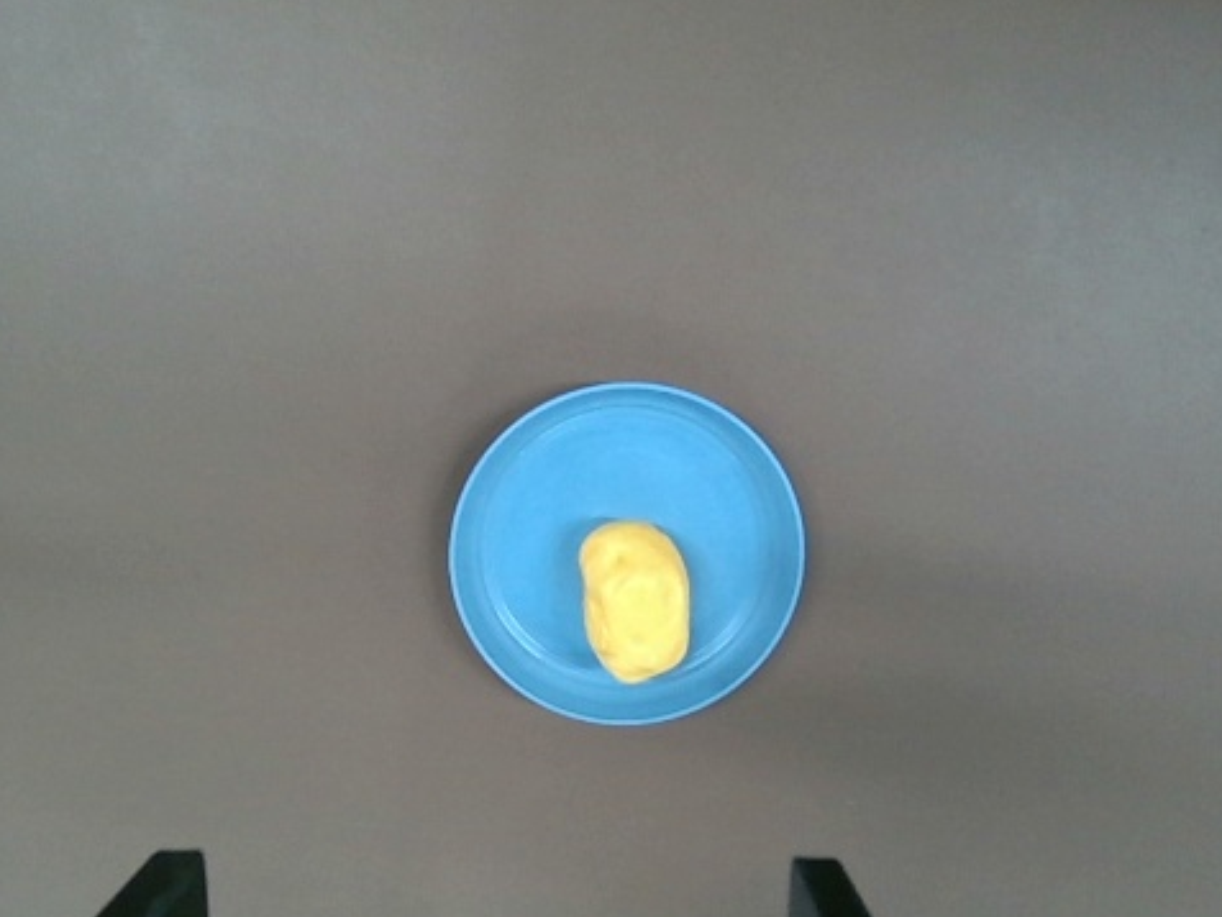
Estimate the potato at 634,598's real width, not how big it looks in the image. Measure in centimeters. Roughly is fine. about 6 cm
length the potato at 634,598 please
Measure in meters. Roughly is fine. about 0.09 m
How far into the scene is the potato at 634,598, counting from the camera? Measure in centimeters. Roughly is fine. about 53 cm
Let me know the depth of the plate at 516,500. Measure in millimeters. about 557 mm
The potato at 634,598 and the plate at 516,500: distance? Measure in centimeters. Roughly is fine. about 9 cm
